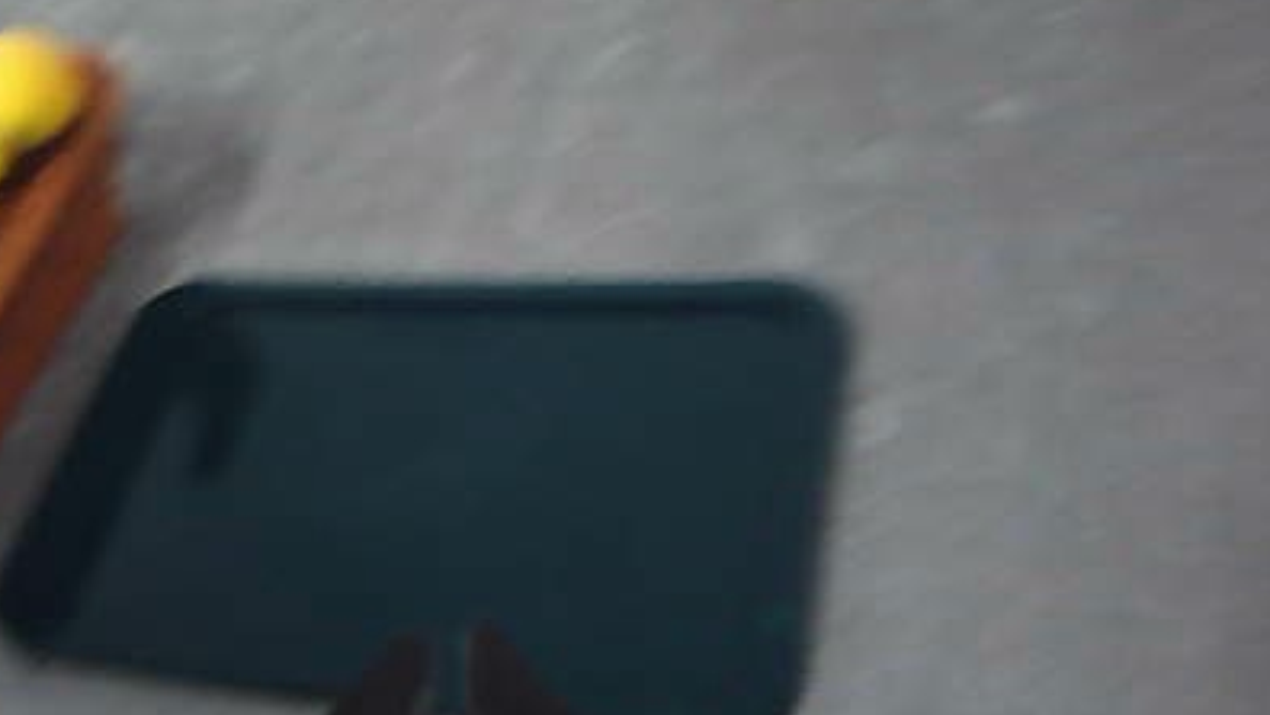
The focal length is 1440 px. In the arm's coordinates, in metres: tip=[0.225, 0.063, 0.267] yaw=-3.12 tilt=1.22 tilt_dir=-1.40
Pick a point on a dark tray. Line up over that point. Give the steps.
Dark tray: pixel (447, 482)
Going straight down, the gripper lands: below the image
Gap right in the image ≈ -0.085 m
Gap up in the image ≈ 0.234 m
Image right, in the arm's axes = (cos(yaw), sin(yaw)) = (cos(-3.12), sin(-3.12)) = (-1.000, -0.022)
Image up, in the arm's axes = (-sin(yaw), cos(yaw)) = (0.022, -1.000)
Move = gap right * image right + gap up * image up = -0.085 * (-1.000, -0.022) + 0.234 * (0.022, -1.000) = (0.090, -0.232) m
Target = tip + move = (0.225, 0.063) + (0.090, -0.232) = (0.315, -0.169) m
Length of the move = sqrt(0.090^2 + (-0.232)^2) = 0.249 m
Lined up before moving (within 0.02 m)? 0.249 >= 0.02, so no
